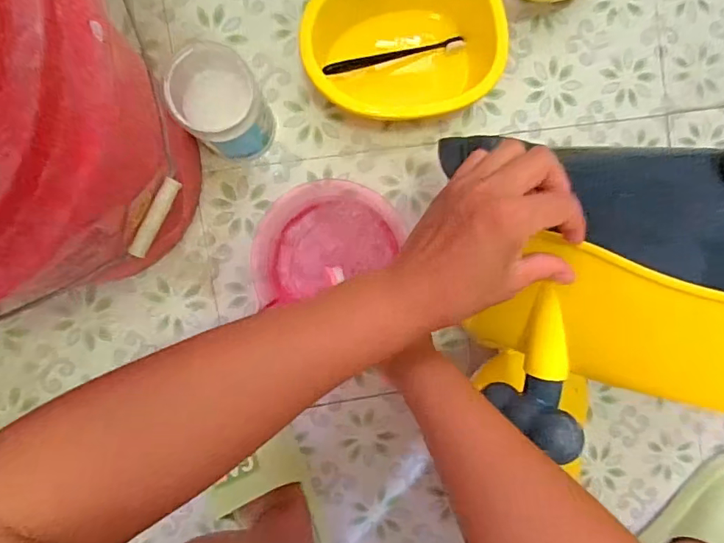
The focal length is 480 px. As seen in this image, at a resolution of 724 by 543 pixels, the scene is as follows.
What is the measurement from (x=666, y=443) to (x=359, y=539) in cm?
43.9

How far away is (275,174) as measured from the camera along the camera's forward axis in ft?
1.924

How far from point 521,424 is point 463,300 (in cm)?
13.7

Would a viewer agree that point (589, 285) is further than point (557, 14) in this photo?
No

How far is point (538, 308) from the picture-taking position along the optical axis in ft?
1.108

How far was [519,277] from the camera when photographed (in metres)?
0.278

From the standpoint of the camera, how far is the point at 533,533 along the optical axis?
225 millimetres

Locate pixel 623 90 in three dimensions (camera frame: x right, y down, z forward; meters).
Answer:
(0.342, -0.233, 0.606)

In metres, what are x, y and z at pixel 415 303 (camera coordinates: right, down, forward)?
(0.030, 0.018, 0.258)

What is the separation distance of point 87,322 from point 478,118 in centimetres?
52.7

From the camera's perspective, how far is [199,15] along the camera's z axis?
1.939 ft

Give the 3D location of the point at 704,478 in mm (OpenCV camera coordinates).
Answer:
(461, 278, 589)

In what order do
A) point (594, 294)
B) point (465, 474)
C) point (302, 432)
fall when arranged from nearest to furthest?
point (465, 474) < point (594, 294) < point (302, 432)

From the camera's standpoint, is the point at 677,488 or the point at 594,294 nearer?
the point at 594,294

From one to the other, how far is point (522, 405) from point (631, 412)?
0.381 m

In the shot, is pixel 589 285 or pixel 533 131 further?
pixel 533 131

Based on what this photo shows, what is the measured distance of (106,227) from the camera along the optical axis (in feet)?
1.260

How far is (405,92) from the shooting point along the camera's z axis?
558mm

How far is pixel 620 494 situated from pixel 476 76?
1.904 feet

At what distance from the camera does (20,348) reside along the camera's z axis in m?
0.566

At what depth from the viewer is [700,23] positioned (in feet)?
2.012

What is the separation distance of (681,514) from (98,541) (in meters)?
0.687

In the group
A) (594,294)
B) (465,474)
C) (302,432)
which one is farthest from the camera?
(302,432)
